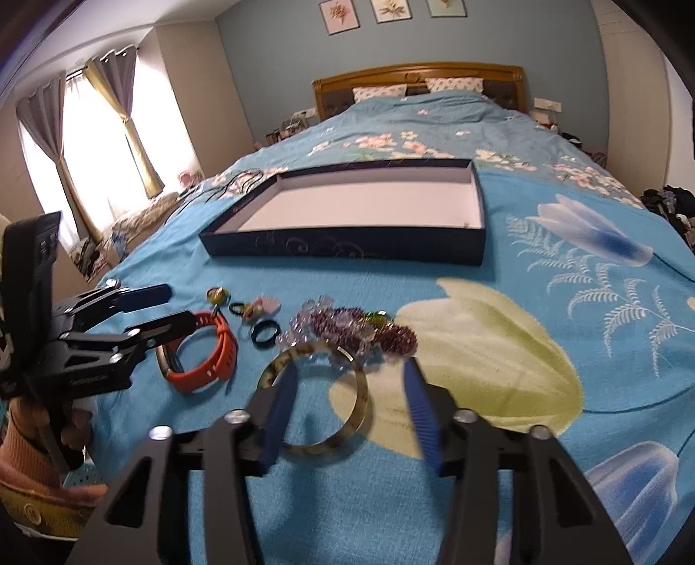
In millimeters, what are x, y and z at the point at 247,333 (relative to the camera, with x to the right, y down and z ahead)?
(-73, 24, 183)

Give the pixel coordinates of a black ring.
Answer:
(265, 335)

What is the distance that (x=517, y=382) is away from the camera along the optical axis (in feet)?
0.37

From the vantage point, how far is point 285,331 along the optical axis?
175mm

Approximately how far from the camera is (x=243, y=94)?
6.795ft

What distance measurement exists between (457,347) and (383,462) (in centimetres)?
7.4

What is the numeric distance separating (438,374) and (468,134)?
1108 mm

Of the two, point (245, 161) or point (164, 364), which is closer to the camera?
point (164, 364)

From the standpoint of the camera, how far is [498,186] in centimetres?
26.4

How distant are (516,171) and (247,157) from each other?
1242 mm

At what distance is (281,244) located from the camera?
23.5 centimetres

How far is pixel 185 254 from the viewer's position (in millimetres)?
314

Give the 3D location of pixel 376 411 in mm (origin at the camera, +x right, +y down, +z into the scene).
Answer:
(14, 55, 124)

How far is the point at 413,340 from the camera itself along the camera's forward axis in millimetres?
143

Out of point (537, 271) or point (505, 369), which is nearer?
point (505, 369)

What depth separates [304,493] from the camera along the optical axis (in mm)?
99

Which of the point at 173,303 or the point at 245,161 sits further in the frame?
the point at 245,161

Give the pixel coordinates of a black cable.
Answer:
(243,180)

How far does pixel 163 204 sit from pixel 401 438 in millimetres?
2465

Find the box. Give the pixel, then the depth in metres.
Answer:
[348, 249], 0.214 metres

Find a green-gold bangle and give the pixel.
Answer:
(363, 407)
